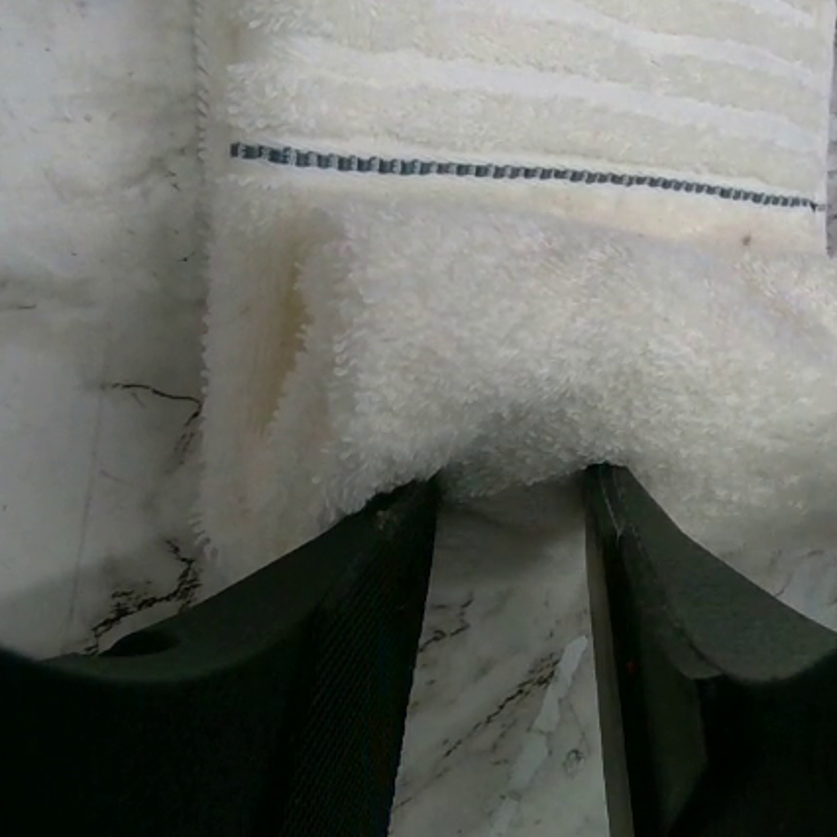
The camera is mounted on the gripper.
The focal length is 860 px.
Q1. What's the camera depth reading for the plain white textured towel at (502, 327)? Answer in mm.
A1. 123

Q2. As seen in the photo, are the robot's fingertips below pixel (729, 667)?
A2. no

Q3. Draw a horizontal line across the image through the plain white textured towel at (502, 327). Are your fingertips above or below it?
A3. below

